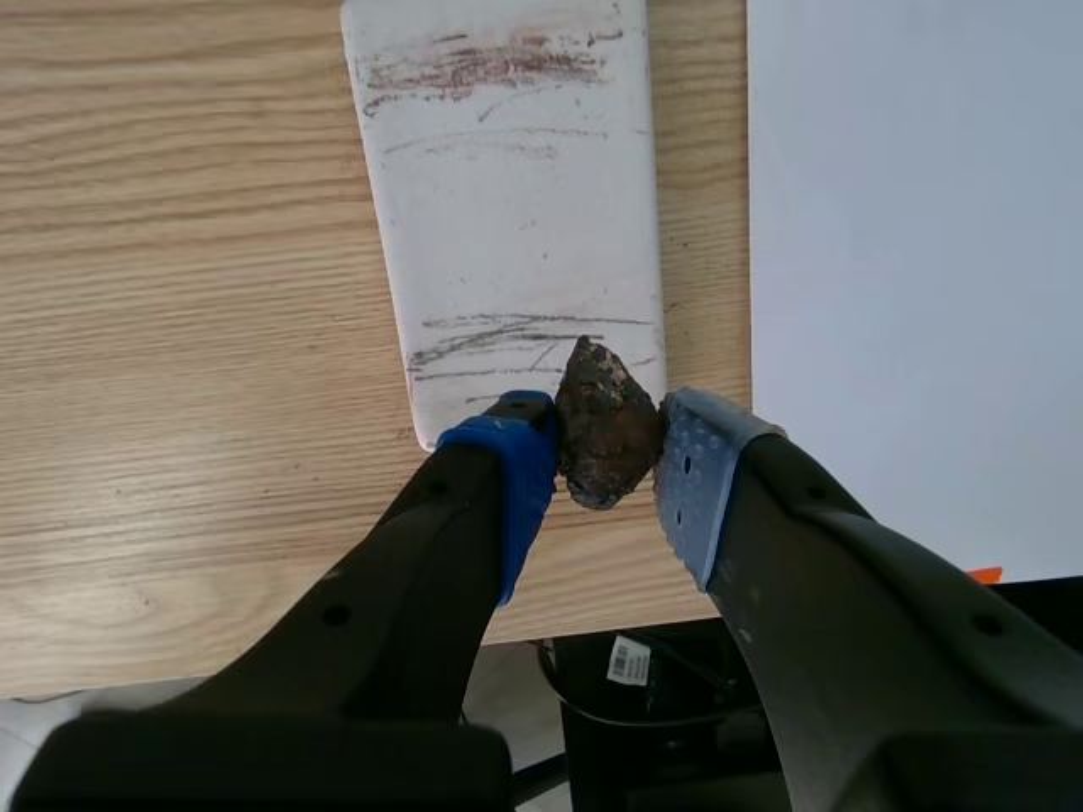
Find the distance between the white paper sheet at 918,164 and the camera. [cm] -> 15.1 centimetres
